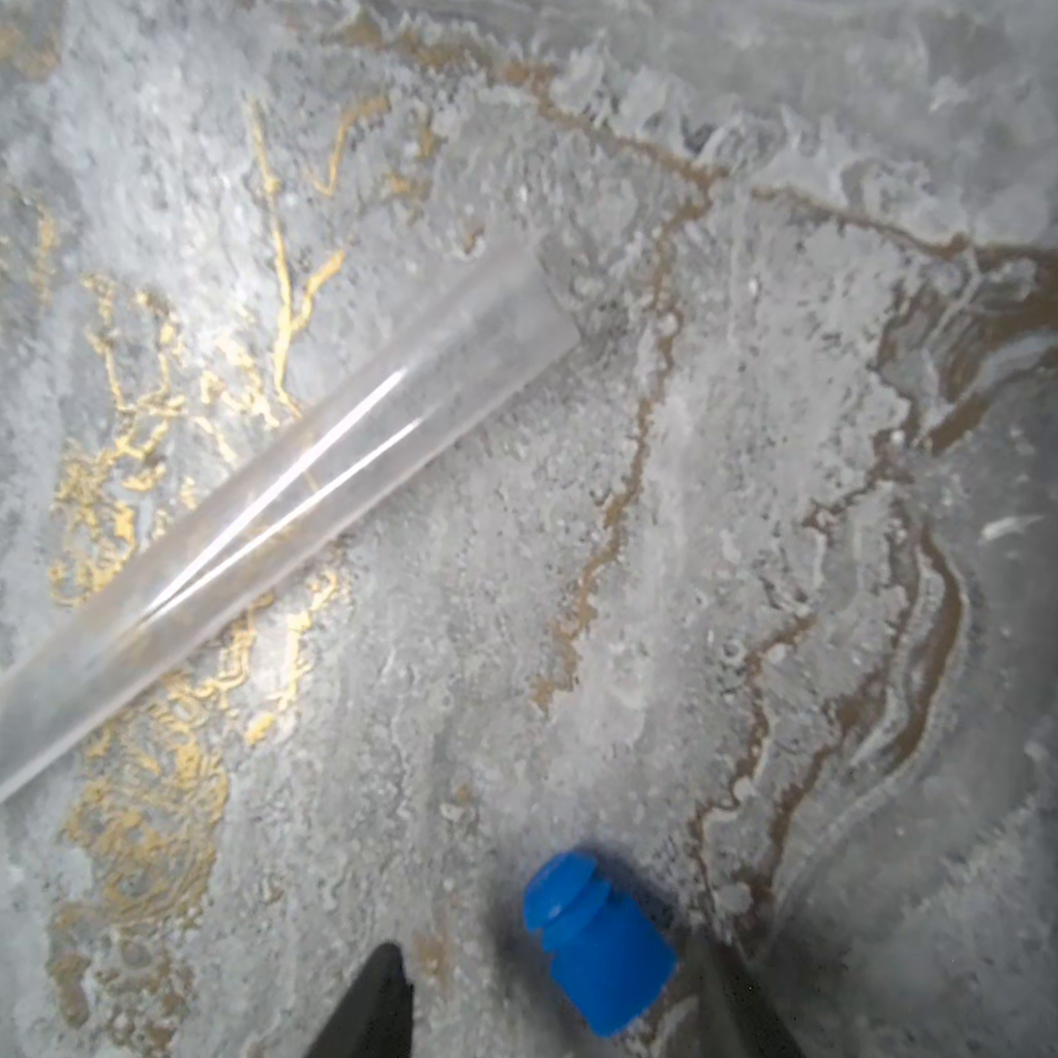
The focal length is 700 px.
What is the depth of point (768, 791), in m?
0.104
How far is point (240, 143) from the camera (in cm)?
9.7
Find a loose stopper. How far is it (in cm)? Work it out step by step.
Pixel: (601, 945)
Edge pixels: (551, 974), (636, 904)
Span in the image = √((636 - 551)² + (974 - 904)²) = 110 px
Actual span ≈ 1.6 cm
Distance = focal length · actual span / span in the image = 700 · 1.6 / 110 = 10.2 cm
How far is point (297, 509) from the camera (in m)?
0.104
